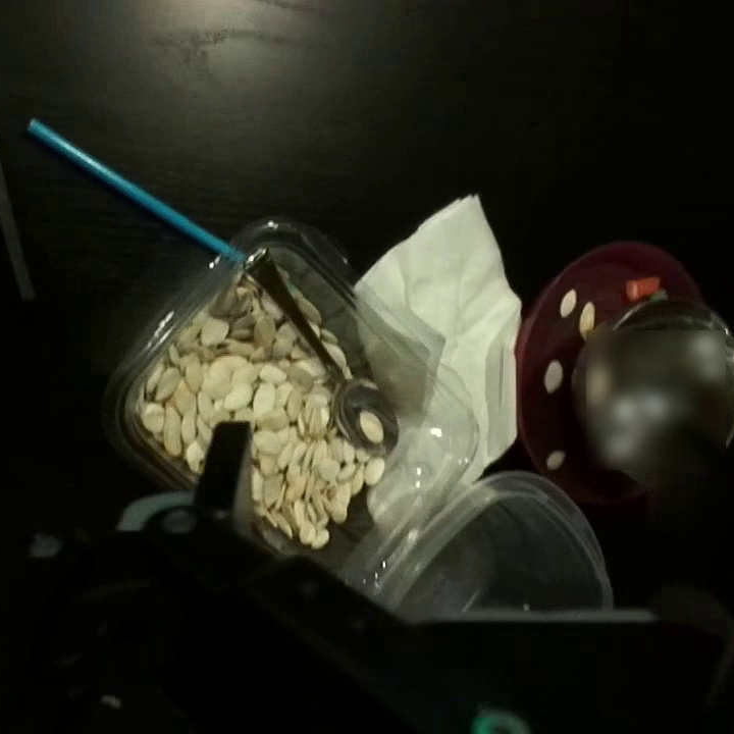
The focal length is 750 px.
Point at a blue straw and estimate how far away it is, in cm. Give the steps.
Pixel: (42, 134)
Endpoints: (28, 124), (237, 260)
Size in pixels = sqrt((237 - 28)^2 + (260 - 124)^2) = 249 px
Real size ≈ 12.4 cm
Depth = focal length * real size / size in pixels = 750 * 12.4 / 249 = 37.3 cm
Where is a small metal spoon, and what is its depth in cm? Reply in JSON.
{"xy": [364, 406], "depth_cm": 43.7}
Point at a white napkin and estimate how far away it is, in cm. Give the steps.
Pixel: (436, 276)
Endpoints: (413, 235), (516, 421)
Size in pixels = sqrt((516 - 413)^2 + (421 - 235)^2) = 213 px
Real size ≈ 14.1 cm
Depth = focal length * real size / size in pixels = 750 * 14.1 / 213 = 49.6 cm
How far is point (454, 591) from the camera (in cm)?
46.3
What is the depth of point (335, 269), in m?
0.377
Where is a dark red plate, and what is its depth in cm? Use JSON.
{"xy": [622, 261], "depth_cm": 52.8}
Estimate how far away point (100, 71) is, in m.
0.378
